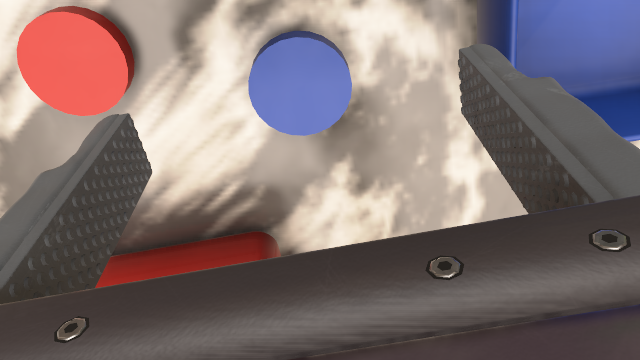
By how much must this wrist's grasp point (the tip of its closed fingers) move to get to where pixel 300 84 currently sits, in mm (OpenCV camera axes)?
(-1, -18, 43)

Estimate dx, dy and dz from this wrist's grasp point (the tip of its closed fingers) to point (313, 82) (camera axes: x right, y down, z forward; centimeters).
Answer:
(0.5, -1.8, 4.2)

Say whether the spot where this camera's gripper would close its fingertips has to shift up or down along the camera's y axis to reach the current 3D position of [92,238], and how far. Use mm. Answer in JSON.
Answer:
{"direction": "down", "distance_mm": 38}

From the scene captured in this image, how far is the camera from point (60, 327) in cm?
7.3

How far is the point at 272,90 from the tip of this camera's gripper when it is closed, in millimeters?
48

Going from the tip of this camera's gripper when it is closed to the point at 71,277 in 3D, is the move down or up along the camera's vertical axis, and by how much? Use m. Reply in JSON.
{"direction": "down", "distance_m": 0.046}

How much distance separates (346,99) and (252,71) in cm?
4.2

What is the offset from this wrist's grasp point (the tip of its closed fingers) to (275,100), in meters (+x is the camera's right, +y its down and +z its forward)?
(-0.011, -0.011, 0.046)

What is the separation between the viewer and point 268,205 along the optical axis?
26.9 cm

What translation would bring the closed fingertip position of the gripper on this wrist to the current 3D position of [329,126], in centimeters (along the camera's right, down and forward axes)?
(1.2, -0.1, 5.3)

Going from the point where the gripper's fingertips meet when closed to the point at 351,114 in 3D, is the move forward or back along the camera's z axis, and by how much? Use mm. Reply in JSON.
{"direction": "forward", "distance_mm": 61}

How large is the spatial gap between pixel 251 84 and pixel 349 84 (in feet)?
0.14

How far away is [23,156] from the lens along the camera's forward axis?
25.1 centimetres

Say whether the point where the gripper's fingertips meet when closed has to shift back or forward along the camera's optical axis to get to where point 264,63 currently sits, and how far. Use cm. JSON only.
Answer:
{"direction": "forward", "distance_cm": 3.8}

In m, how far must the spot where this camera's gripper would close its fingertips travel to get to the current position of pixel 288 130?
0.05

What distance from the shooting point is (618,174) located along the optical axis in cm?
9.7

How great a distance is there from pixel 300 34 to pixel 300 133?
43mm

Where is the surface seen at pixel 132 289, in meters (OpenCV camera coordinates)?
(-0.027, 0.016, 0.078)

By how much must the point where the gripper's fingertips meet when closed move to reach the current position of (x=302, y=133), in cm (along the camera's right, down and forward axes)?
(0.0, 0.2, 5.4)

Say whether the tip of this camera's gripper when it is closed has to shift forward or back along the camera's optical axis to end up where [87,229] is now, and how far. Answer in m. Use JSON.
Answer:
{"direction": "back", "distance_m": 0.044}
